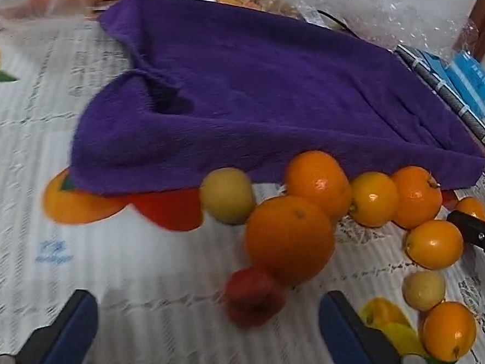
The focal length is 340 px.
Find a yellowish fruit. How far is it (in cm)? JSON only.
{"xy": [228, 199], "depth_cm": 15.7}
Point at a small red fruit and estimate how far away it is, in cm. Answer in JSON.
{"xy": [255, 298], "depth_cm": 12.8}
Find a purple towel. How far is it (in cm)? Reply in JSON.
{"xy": [225, 86], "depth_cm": 24.5}
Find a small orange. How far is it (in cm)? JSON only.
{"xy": [316, 177], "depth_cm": 16.2}
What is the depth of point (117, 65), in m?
0.242
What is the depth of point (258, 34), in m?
0.315
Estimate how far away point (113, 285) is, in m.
0.134
